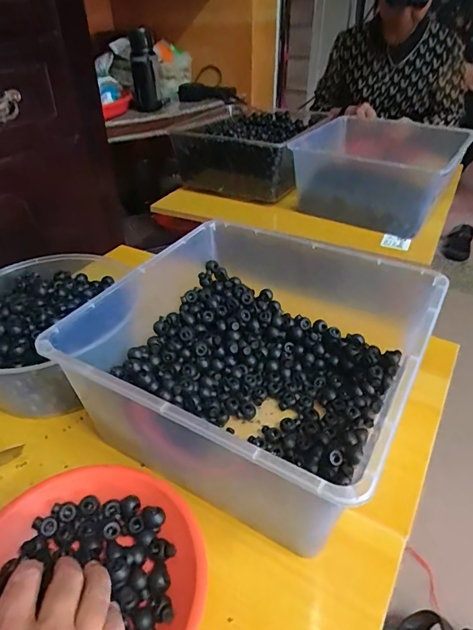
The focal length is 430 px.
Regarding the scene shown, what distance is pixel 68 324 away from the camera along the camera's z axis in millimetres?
407

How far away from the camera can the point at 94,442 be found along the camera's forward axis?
1.524ft

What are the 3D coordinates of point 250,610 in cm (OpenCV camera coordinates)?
(1.1, 22.7, 33.9)

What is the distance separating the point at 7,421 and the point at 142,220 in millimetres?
960

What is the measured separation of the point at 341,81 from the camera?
1.333m

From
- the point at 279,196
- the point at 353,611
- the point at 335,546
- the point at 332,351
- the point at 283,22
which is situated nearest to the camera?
the point at 353,611

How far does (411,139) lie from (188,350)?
0.920m

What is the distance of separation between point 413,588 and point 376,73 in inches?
48.66

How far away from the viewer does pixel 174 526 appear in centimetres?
37.6

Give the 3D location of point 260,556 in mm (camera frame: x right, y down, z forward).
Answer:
(19, 201, 367)

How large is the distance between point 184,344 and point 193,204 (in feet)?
1.820

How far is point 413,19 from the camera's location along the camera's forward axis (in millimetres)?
1081

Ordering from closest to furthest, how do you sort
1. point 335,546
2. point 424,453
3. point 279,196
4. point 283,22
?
point 335,546, point 424,453, point 279,196, point 283,22

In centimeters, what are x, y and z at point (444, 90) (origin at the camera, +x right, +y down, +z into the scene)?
(58.1, -63.1, 122.3)

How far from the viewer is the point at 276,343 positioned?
54.2 centimetres

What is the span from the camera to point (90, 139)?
1.051 metres

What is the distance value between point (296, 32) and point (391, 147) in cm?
137.9

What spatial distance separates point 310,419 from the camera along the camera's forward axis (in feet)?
1.553

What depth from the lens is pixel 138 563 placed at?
35.4cm

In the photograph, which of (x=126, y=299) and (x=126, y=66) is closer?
(x=126, y=299)

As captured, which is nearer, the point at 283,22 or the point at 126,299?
the point at 126,299

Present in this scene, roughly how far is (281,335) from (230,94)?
1196mm
